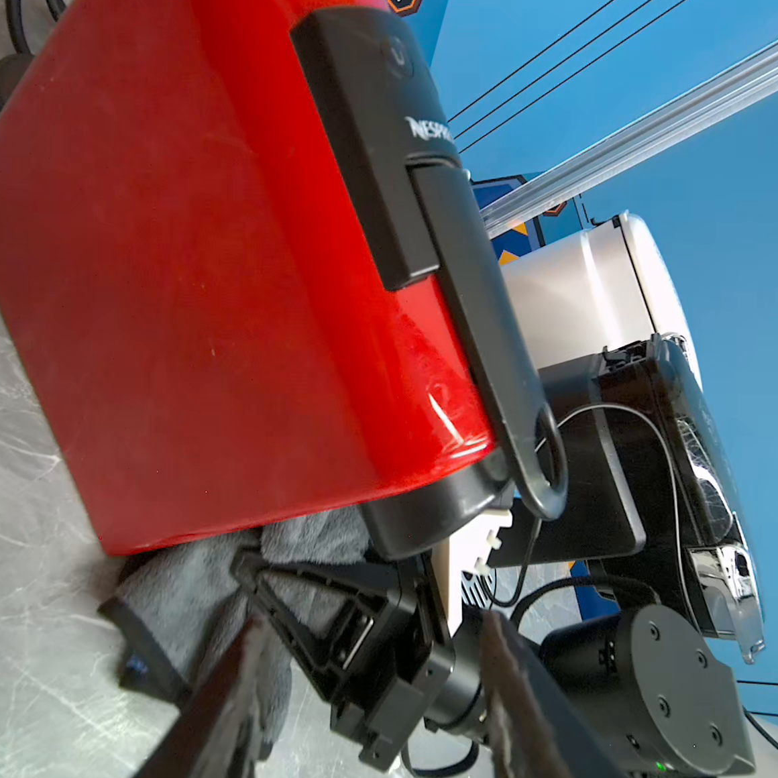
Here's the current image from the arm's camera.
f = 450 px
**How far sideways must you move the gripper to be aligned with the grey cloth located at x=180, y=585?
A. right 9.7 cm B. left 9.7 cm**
B

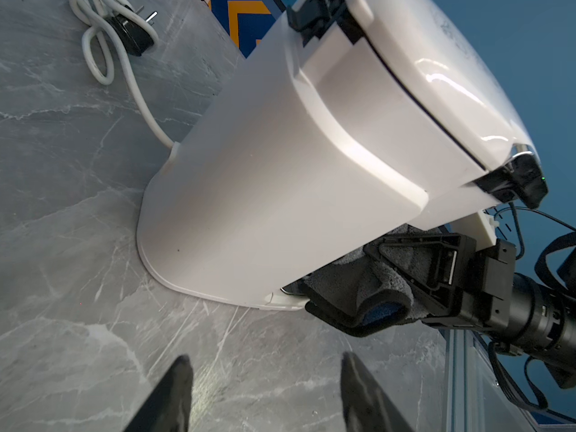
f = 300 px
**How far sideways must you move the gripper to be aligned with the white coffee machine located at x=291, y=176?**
right 1.1 cm

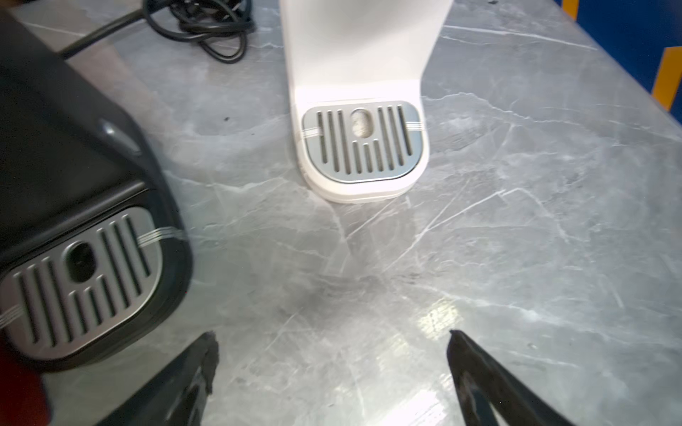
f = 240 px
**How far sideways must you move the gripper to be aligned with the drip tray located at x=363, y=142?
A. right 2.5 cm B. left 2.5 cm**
A

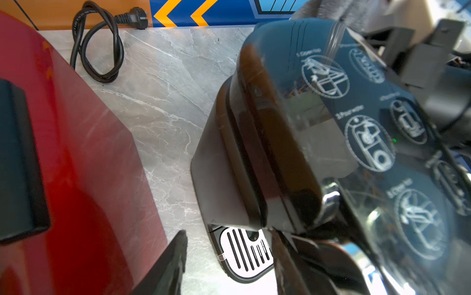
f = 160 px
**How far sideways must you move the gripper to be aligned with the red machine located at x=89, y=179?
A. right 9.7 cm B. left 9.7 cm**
B

